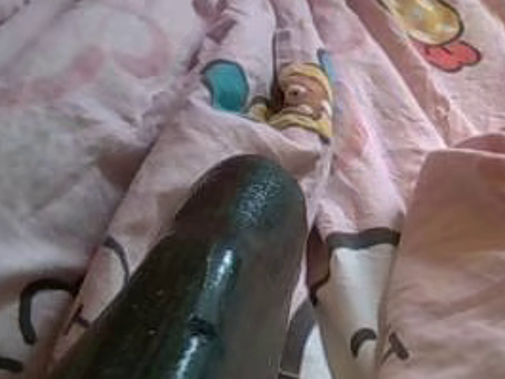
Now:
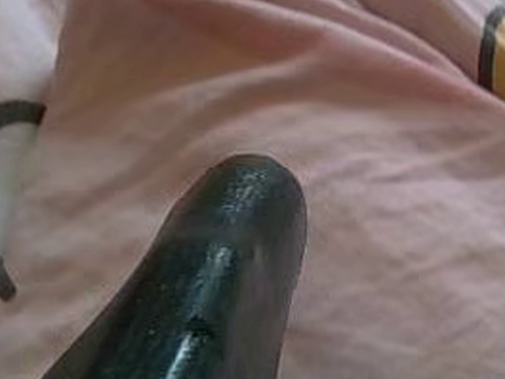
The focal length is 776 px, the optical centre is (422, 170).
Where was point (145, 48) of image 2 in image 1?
[488, 219]
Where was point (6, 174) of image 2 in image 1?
[380, 276]
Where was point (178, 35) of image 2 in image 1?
out of view
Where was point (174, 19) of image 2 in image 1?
out of view
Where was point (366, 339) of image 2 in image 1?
out of view
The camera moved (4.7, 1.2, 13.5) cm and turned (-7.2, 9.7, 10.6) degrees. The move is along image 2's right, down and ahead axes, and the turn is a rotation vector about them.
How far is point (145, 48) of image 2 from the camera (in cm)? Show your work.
Same point in image 1: (488, 219)
Lens distortion: small
Corrected for the turn = (488, 219) rotated by (7.2, -9.7, -10.6) degrees = (356, 121)
Disparity in x = 356 − 145 = 211 px
Pixels from centre = 356 − 422 = -66 px
Depth = (focal length × move right − pixels from centre × move ahead) ÷ disparity = (776 × 4.7 − (-66) × 13.5) ÷ 211 = (3647.2 − (-891)) ÷ 211 = 4538.2 ÷ 211 = 21.5 cm
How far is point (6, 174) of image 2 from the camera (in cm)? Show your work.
Same point in image 1: (380, 276)
Lens distortion: small
Corrected for the turn = (380, 276) rotated by (7.2, -9.7, -10.6) degrees = (259, 198)
Disparity in x = 259 − 6 = 253 px
Pixels from centre = 259 − 422 = -163 px
Depth = (focal length × move right − pixels from centre × move ahead) ÷ disparity = (776 × 4.7 − (-163) × 13.5) ÷ 253 = (3647.2 − (-2200.5)) ÷ 253 = 5847.7 ÷ 253 = 23.1 cm
